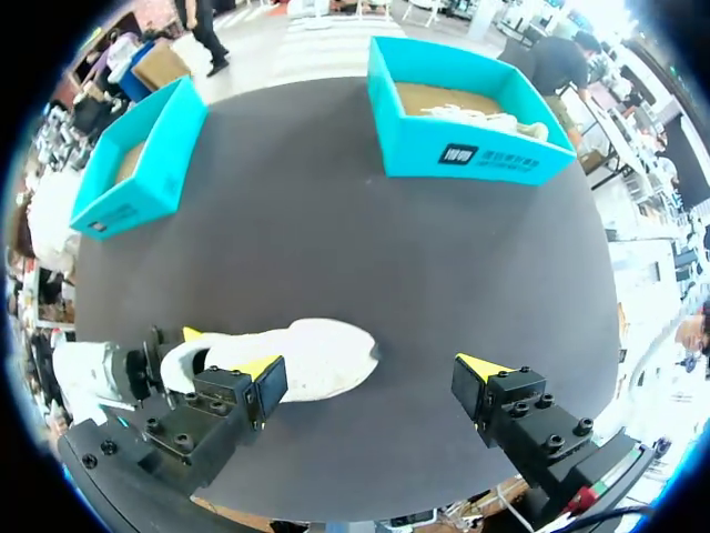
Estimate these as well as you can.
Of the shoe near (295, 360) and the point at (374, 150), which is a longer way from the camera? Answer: The point at (374, 150), I'd say.
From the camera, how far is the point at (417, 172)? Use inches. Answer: 14.2 in.
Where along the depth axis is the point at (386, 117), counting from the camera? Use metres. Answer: 0.299 m.
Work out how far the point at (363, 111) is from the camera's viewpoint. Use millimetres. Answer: Around 395 mm.
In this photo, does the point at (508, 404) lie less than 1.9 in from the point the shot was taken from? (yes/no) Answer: no
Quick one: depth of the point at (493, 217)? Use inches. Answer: Depth: 14.8 in.
